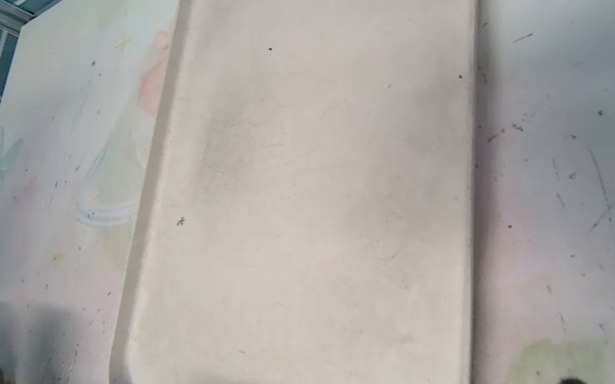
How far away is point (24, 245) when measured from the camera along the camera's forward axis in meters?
0.506

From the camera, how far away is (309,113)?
0.914 feet

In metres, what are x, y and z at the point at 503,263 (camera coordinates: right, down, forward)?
(0.091, 0.031, 0.191)

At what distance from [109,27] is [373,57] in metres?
0.379

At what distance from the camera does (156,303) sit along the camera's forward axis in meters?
0.338

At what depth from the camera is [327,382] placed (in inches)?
9.21

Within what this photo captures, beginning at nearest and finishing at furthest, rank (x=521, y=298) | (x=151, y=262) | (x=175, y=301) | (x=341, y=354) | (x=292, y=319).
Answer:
(x=521, y=298)
(x=341, y=354)
(x=292, y=319)
(x=175, y=301)
(x=151, y=262)

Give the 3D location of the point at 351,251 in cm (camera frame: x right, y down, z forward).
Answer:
(2.6, 3.1, 23.9)

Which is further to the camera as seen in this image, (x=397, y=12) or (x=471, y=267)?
(x=397, y=12)

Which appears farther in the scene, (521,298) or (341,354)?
(341,354)

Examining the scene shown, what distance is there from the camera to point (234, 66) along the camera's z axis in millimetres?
336

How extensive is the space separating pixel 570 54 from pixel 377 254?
0.435 ft

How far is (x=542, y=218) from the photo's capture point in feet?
0.606

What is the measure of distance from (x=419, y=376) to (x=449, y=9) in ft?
0.600

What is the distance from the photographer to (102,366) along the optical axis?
36.7 cm

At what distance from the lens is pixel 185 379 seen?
30.2 centimetres

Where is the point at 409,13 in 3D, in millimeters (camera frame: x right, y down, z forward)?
(63, -101, 246)

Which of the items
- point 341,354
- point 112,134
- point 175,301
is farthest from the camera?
point 112,134

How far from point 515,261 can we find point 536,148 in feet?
0.166

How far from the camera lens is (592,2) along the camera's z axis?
18.7 centimetres

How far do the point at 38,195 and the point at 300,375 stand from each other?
418mm

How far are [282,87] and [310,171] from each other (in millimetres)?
69

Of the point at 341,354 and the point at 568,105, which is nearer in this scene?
the point at 568,105
